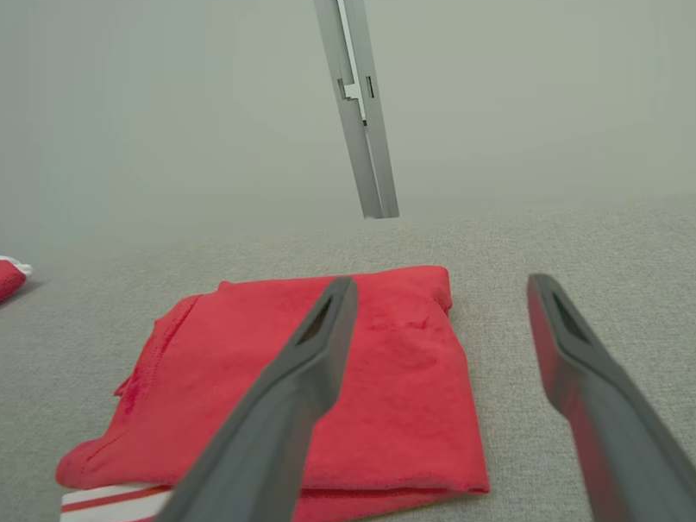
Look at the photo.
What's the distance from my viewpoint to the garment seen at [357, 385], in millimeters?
236 millimeters
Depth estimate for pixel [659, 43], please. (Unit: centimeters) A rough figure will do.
58 centimeters
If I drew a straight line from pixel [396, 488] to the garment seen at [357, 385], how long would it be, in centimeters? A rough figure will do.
6 centimeters
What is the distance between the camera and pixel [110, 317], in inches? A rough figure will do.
17 inches
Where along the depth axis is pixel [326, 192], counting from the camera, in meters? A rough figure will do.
0.88 meters
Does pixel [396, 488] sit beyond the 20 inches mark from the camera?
No
